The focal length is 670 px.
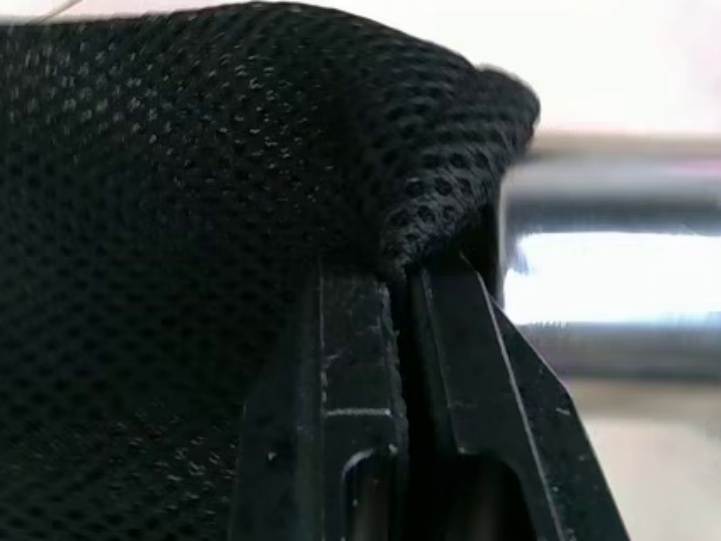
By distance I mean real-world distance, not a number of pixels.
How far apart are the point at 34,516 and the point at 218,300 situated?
0.047 metres

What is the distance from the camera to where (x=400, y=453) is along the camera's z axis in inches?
2.34

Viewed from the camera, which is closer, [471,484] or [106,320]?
[471,484]

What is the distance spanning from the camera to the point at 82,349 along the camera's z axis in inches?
4.34

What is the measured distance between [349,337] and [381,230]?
1.6cm

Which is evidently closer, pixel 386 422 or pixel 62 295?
pixel 386 422

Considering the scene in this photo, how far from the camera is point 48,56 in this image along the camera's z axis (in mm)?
130

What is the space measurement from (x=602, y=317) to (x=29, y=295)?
9.4cm

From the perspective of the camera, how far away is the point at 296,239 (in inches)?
4.02

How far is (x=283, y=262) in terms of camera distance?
103mm

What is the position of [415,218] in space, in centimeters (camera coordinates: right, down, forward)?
(0.6, -0.6, 8.0)

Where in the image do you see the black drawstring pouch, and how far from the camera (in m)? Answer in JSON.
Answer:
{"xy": [87, 279], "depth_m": 0.113}

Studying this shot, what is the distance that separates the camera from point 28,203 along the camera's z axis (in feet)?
0.389

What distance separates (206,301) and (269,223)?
1.6cm

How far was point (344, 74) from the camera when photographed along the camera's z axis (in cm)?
10.1

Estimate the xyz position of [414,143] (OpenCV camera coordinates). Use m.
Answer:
(0.007, -0.016, 0.086)

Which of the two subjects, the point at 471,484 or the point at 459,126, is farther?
the point at 459,126

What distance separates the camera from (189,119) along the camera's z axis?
4.50 inches
